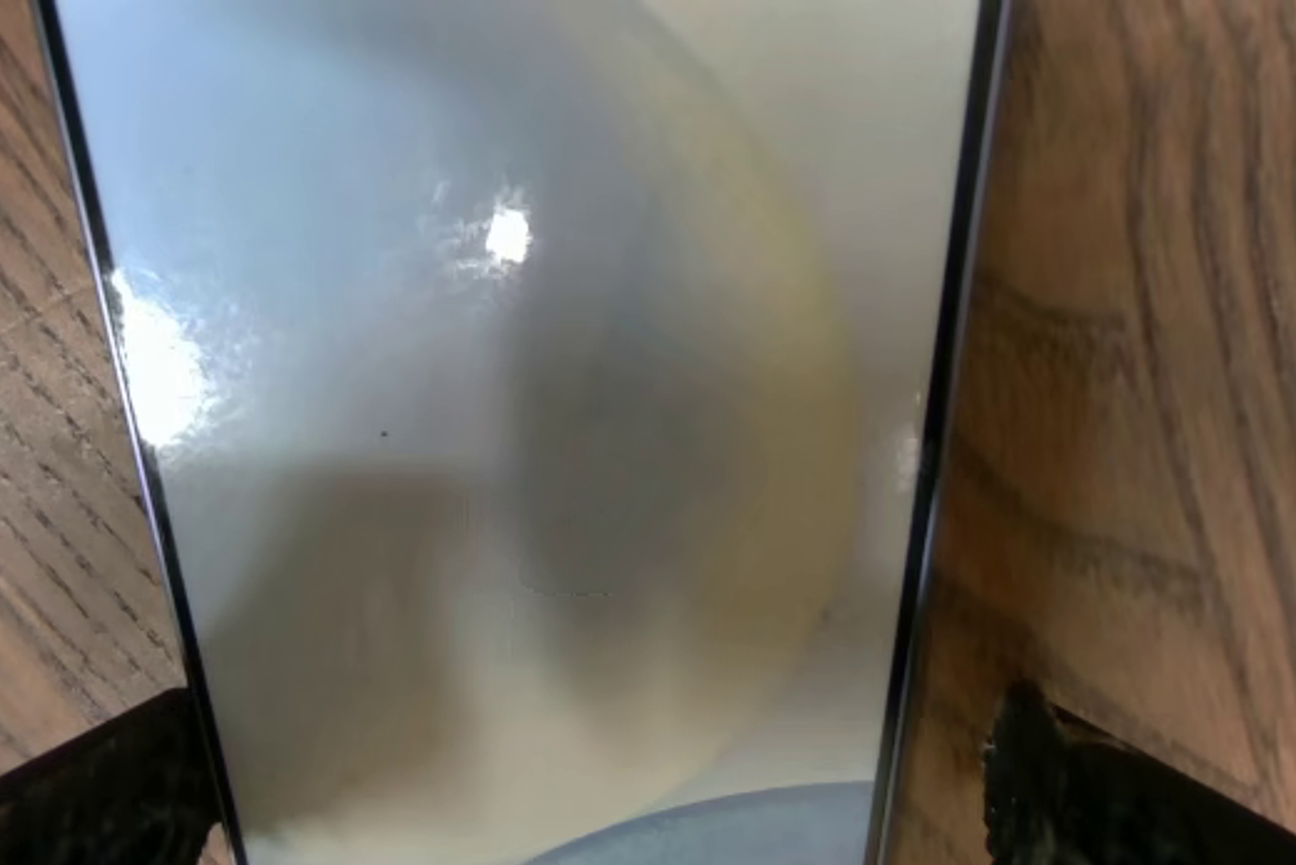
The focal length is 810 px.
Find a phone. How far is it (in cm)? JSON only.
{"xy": [532, 248], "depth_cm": 7.0}
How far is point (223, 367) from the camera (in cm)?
7.6
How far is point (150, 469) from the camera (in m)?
0.081
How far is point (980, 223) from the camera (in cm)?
7.5
